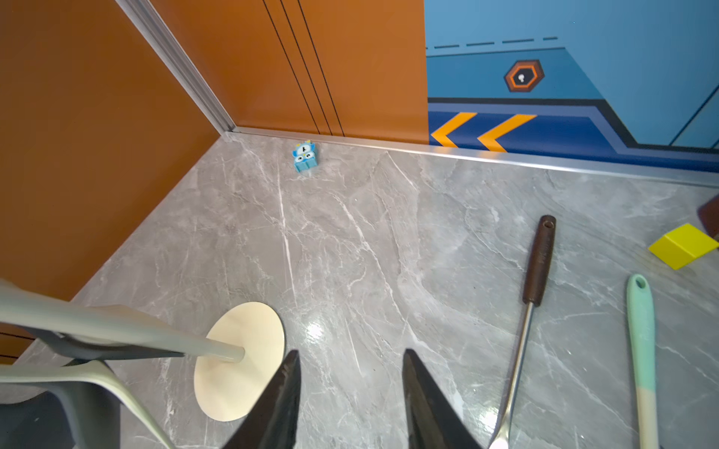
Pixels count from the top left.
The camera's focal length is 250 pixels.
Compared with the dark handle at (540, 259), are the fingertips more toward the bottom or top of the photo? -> The fingertips are nearer the bottom of the photo than the dark handle at (540, 259).
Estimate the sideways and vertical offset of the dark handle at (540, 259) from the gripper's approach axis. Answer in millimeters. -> Shift 223 mm to the right and 85 mm down.
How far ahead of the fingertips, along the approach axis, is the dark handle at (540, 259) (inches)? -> Roughly 7.4 in.
